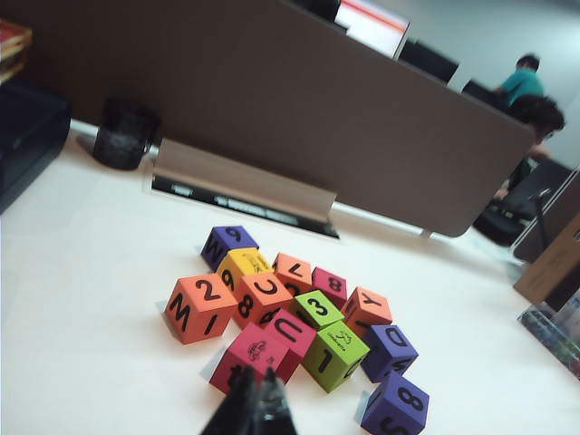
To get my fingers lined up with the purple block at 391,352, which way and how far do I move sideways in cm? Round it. It comes to 12 cm to the right.
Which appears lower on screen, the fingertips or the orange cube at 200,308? The fingertips are lower in the image.
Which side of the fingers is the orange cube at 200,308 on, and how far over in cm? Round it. Probably 9 cm to the left.
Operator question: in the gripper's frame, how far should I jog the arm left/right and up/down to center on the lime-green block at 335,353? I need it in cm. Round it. The gripper should go 5 cm to the right and 28 cm down.
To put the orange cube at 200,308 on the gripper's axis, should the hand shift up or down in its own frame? To aim directly at the orange cube at 200,308, the end effector must shift, in its own frame, down.
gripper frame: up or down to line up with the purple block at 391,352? To aim directly at the purple block at 391,352, the end effector must shift, in its own frame, down.
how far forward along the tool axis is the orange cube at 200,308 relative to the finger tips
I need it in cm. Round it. 26 cm or so.
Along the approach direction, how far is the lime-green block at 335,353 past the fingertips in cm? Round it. That'd be 27 cm.
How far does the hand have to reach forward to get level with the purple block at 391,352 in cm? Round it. 30 cm or so.
